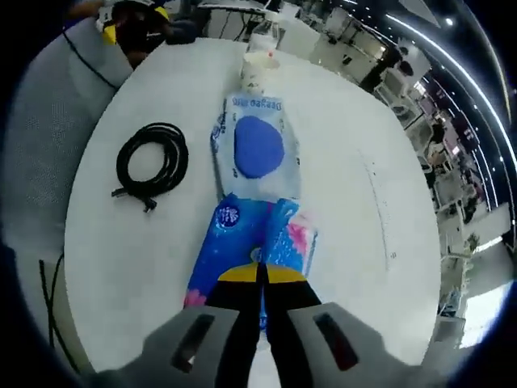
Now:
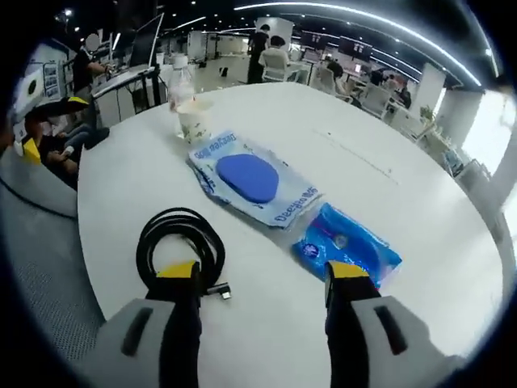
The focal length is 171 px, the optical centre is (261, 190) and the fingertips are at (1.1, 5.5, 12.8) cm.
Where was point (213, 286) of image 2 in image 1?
[149, 198]
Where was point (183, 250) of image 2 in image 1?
[156, 161]
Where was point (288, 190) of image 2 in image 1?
[275, 183]
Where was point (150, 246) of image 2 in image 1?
[138, 142]
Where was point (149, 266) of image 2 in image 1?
[127, 157]
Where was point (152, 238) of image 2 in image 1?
[144, 137]
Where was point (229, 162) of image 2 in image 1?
[254, 124]
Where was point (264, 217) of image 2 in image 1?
[227, 183]
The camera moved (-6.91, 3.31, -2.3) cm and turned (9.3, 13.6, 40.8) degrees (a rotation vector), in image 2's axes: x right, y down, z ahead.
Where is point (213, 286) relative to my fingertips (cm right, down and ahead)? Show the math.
In image 1: (149, 198)
Lens distortion: too large to triangulate
Depth: about 14.7 cm
Right of the camera: about -4.8 cm
Down from the camera: about 9.7 cm
Offset = (right, down, depth) - fingertips = (-4.8, 9.7, 14.7) - (1.1, 5.5, 12.8) = (-5.9, 4.2, 1.9) cm
Between the fingers? no
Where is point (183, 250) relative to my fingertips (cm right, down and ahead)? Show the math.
In image 1: (156, 161)
Lens distortion: too large to triangulate
Depth: about 17.8 cm
Right of the camera: about -9.2 cm
Down from the camera: about 7.1 cm
Offset = (right, down, depth) - fingertips = (-9.2, 7.1, 17.8) - (1.1, 5.5, 12.8) = (-10.3, 1.6, 5.0) cm
Between the fingers? no
